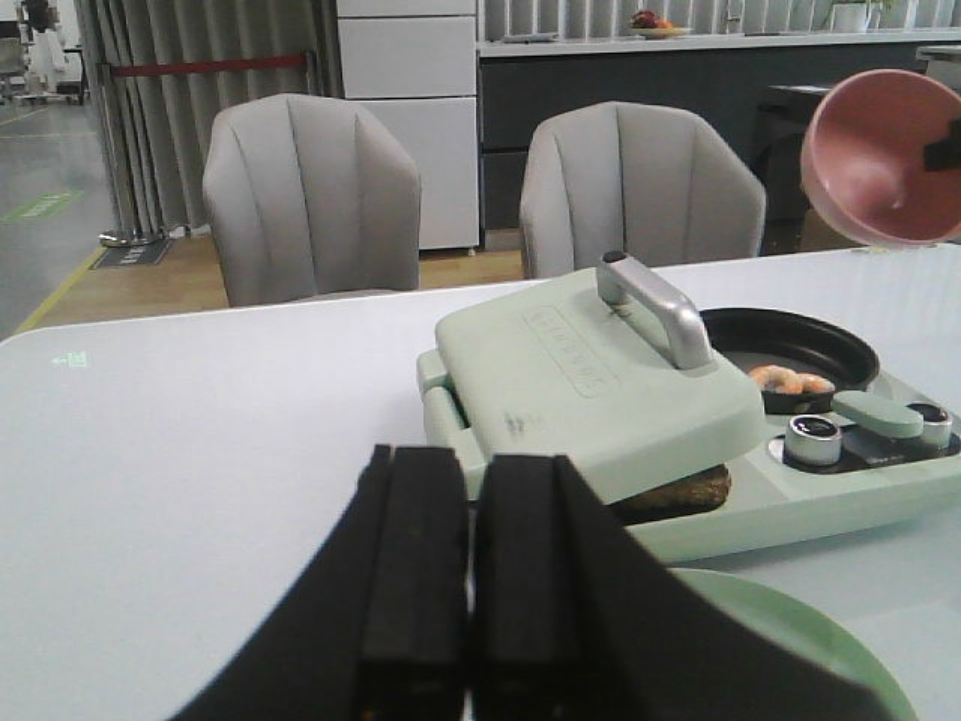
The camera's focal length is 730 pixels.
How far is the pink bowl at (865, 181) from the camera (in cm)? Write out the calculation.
Real span ~ 12.8 cm
Opposite edges: (880, 69), (880, 244)
Span in the image = 244 - 69 = 175 px
Distance from the camera = focal length * real span / span in the image = 730 * 12.8 / 175 = 53.4 cm
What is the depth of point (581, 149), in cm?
143.8
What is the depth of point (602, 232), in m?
1.471
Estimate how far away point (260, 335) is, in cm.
83.3
